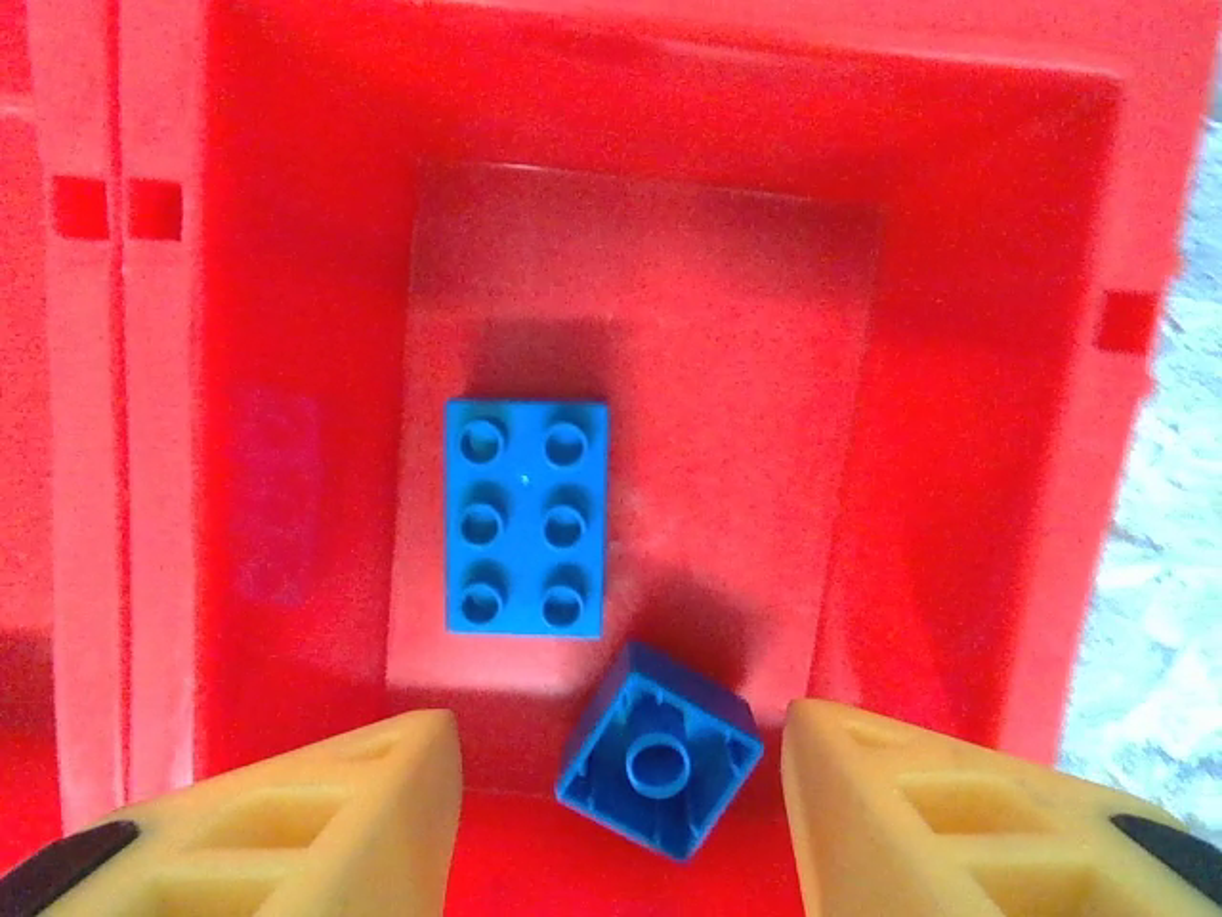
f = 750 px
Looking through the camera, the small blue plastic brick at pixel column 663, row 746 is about 15.2 cm away.
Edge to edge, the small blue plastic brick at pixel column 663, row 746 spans 3.4 cm.
